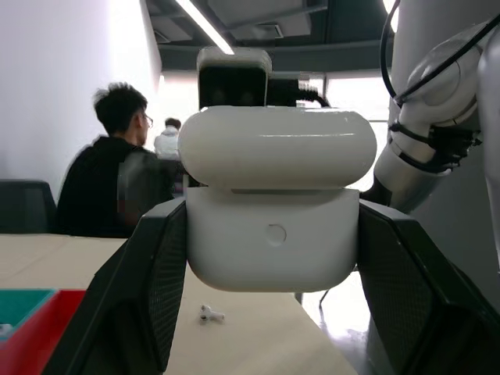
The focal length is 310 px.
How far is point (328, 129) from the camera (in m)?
0.08
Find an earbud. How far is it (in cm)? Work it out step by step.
Position in the image: (207, 314)
Edges: (200, 313), (220, 313)
Span in pixels = 220 − 200 = 20 px
Physical span ≈ 2.5 cm
Distance = focal length × physical span / span in pixels = 310 × 2.5 / 20 = 38.8 cm
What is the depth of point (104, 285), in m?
0.06
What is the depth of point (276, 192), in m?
0.09
